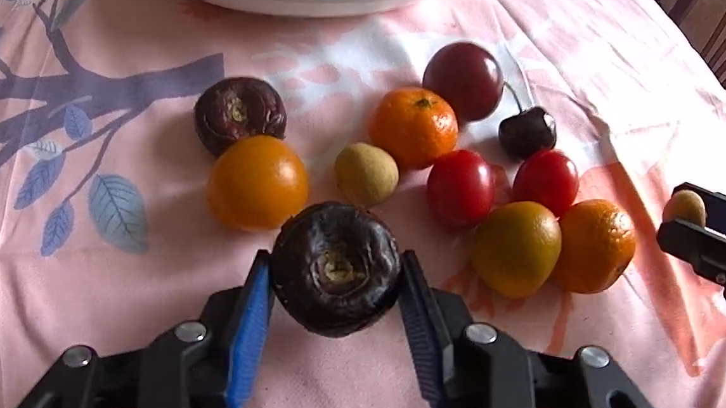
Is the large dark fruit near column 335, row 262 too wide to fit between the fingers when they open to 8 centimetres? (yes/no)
no
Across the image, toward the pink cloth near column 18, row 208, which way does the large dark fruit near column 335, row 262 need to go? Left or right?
left
